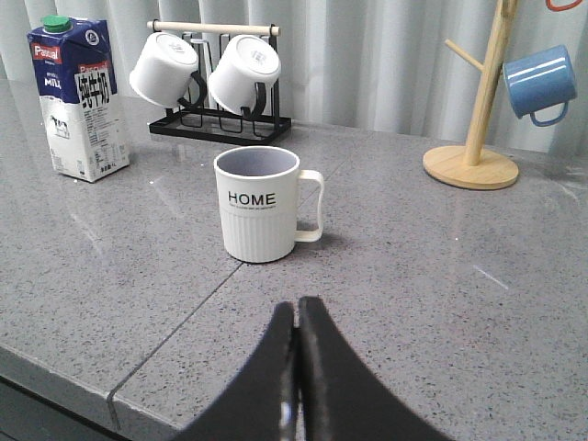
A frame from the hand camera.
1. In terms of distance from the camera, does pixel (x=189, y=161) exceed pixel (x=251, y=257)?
yes
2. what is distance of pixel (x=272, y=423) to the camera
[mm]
Maybe 65 mm.
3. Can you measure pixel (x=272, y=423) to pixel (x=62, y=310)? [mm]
Approximately 388 mm.
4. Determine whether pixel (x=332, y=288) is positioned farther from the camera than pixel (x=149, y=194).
no
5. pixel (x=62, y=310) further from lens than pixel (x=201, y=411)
yes
